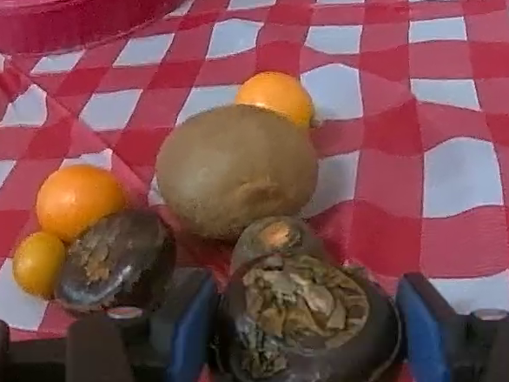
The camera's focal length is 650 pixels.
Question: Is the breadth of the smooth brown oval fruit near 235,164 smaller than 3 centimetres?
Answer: no

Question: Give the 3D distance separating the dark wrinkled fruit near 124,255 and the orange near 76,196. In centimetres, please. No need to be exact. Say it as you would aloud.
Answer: four centimetres

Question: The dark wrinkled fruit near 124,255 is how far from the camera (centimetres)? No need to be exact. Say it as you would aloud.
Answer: twenty centimetres

